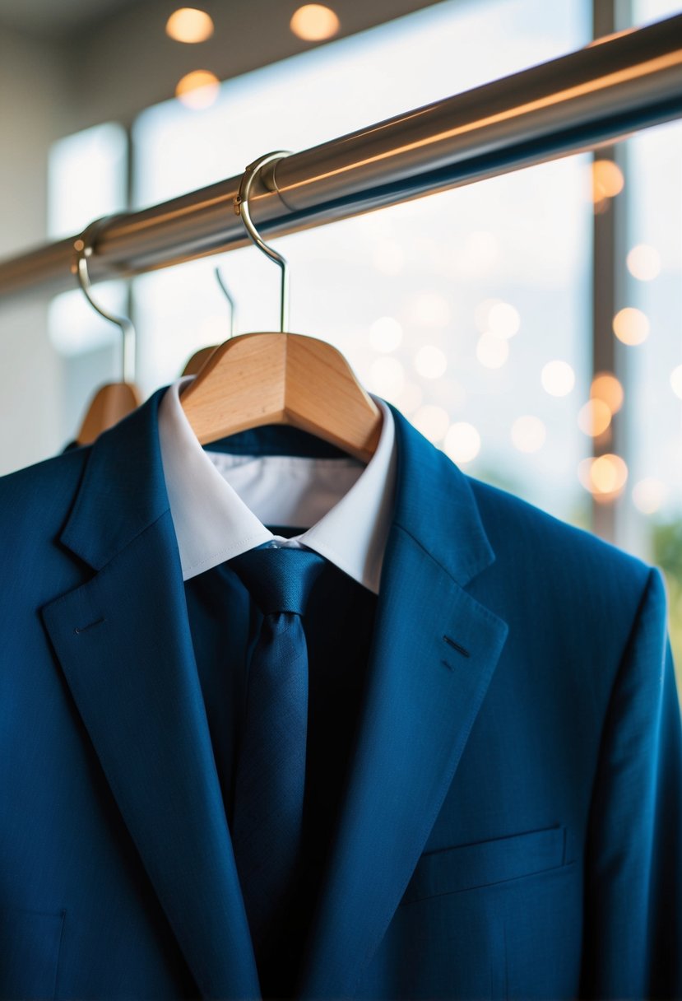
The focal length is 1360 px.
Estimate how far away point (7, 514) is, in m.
0.780
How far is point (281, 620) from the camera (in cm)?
77.8
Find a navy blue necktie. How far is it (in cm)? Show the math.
Pixel: (273, 742)
Endpoints: (261, 970), (282, 550)
Size in pixels = sqrt((282 - 261)^2 + (970 - 550)^2) = 421 px
True size ≈ 23.6 cm
Distance = focal length * true size / size in pixels = 1360 * 23.6 / 421 = 76.2 cm
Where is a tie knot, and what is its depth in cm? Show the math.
Pixel: (278, 577)
Endpoints: (229, 565), (314, 582)
Size in pixels = sqrt((314 - 229)^2 + (582 - 565)^2) = 87 px
True size ≈ 5.0 cm
Distance = focal length * true size / size in pixels = 1360 * 5.0 / 87 = 78.2 cm
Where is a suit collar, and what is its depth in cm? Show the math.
Pixel: (145, 495)
Endpoints: (82, 486), (475, 506)
Size in pixels = sqrt((475 - 82)^2 + (506 - 486)^2) = 394 px
True size ≈ 23.6 cm
Distance = focal length * true size / size in pixels = 1360 * 23.6 / 394 = 81.5 cm
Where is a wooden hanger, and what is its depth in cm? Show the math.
Pixel: (279, 376)
Endpoints: (240, 184), (363, 460)
Size in pixels = sqrt((363 - 240)^2 + (460 - 184)^2) = 302 px
True size ≈ 18.2 cm
Distance = focal length * true size / size in pixels = 1360 * 18.2 / 302 = 82.0 cm
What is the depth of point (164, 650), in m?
0.756
